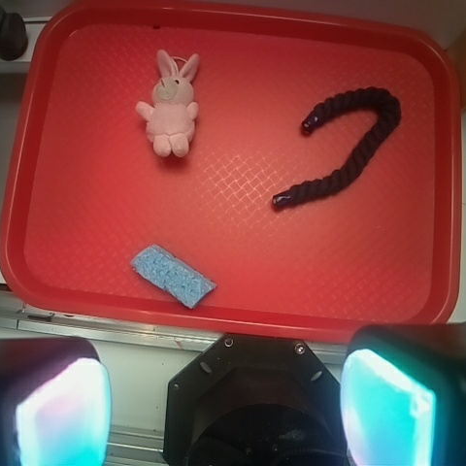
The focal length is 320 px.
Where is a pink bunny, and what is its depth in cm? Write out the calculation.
Location: (171, 116)
Opposite edges: (137, 103), (197, 104)
Apparent span = √((197 − 137)² + (104 − 103)²) = 60 px
True span ≈ 5.2 cm
Depth = focal length × true span / apparent span = 320 × 5.2 / 60 = 27.7 cm
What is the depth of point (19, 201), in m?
0.29
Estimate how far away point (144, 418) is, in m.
0.28
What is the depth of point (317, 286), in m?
0.28
